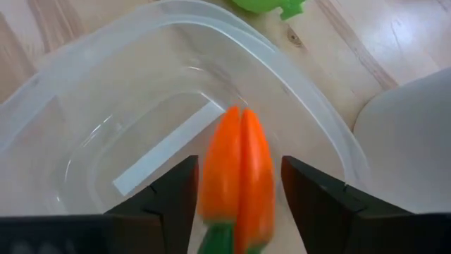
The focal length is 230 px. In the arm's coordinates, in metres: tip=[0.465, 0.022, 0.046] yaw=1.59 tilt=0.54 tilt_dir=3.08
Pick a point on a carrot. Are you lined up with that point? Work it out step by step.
Carrot: at (236, 176)
Where the gripper would land: (246, 166)
Error right in the picture: about -0.005 m
Error up in the picture: about -0.005 m
Picture right, in the arm's axes = (cos(yaw), sin(yaw)) = (cos(1.59), sin(1.59)) = (-0.019, 1.000)
Picture up, in the arm's axes = (-sin(yaw), cos(yaw)) = (-1.000, -0.019)
Move = error right * picture right + error up * picture up = -0.005 * (-0.019, 1.000) + (-0.005) * (-1.000, -0.019) = (0.005, -0.005) m
New position = tip + move = (0.465, 0.022) + (0.005, -0.005) = (0.470, 0.017) m
Length of the move = sqrt(0.005^2 + (-0.005)^2) = 0.007 m
Lined up (within 0.02 m)? 0.007 < 0.02, so yes
